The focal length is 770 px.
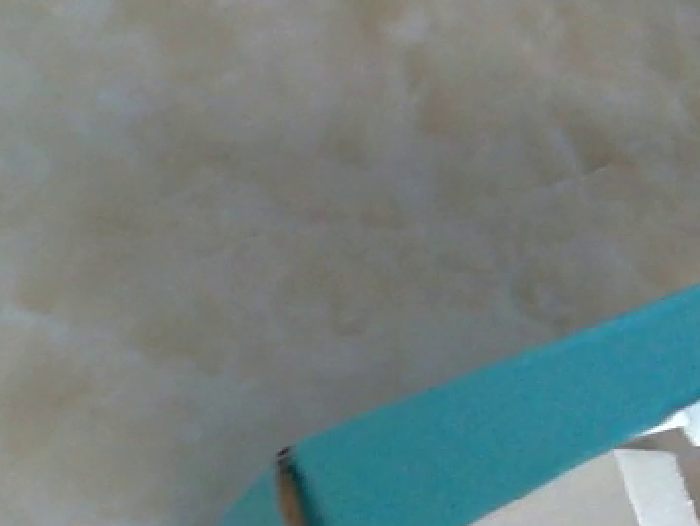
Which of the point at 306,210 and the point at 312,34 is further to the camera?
the point at 312,34

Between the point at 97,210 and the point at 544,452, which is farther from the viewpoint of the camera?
the point at 97,210

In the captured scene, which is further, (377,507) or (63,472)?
(63,472)

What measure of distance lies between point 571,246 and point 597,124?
0.066 metres

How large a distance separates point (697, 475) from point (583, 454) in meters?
0.237

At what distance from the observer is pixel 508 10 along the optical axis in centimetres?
36.7

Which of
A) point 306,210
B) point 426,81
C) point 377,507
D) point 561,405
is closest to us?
point 377,507

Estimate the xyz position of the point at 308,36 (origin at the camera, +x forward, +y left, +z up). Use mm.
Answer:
(311, 16, 88)

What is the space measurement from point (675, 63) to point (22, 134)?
325 millimetres

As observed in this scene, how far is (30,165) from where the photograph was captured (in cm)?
24.8

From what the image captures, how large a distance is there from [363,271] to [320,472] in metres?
0.168

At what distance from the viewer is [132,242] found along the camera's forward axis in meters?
0.257

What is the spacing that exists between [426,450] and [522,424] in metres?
0.022

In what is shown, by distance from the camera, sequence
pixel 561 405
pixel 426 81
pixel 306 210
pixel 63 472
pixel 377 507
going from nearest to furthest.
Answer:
1. pixel 377 507
2. pixel 561 405
3. pixel 63 472
4. pixel 306 210
5. pixel 426 81

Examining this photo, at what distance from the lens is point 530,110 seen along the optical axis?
1.171ft

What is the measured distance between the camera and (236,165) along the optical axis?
28.2 cm

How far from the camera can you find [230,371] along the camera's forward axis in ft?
0.854

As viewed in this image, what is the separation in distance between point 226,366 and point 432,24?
17.7 cm

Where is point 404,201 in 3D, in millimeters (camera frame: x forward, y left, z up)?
(313, -22, 24)

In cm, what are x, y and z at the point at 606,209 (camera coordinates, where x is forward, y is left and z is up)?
(36.4, -11.8, 2.4)

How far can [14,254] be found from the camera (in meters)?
0.238

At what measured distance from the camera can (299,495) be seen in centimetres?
13.0

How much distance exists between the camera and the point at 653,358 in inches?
6.72
